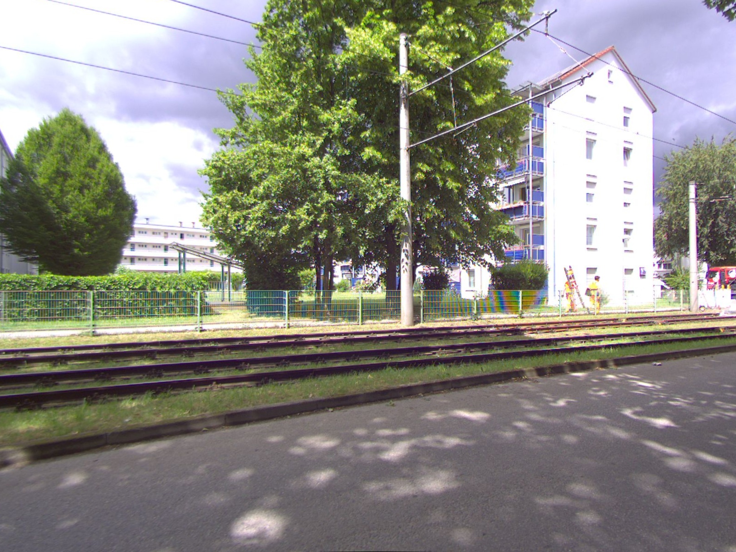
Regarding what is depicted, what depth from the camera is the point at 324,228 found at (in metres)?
15.1

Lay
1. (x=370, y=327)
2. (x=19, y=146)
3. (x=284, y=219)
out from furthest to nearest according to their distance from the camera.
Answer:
(x=19, y=146) → (x=284, y=219) → (x=370, y=327)

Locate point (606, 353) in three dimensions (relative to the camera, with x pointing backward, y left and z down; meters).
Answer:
(-8.03, -4.31, 1.34)

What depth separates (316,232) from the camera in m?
17.2

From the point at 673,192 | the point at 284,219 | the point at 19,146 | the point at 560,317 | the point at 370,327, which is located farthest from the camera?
the point at 673,192

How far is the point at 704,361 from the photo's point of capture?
8006mm

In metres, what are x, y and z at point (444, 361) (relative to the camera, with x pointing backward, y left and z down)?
(-8.57, -1.45, 1.57)

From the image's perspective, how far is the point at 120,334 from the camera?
11217mm

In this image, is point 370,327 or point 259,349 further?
point 370,327

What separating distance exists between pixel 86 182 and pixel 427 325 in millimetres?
29535

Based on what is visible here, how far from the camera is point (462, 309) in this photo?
19.6 m

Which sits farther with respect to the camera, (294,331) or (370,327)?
(370,327)

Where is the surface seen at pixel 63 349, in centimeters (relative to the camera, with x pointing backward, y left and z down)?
(-962, 635, 147)

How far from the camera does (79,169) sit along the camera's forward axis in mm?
32058

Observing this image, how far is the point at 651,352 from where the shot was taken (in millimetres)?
8591

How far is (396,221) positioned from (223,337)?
7.37 m

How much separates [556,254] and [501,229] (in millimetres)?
11257

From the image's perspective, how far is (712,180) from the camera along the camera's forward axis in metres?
52.0

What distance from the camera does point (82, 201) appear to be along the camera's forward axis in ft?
103

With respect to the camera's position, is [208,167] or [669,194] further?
[669,194]

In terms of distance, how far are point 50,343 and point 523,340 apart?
11.0 meters

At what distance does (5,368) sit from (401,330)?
9552 mm

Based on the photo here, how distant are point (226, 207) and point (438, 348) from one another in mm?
9070
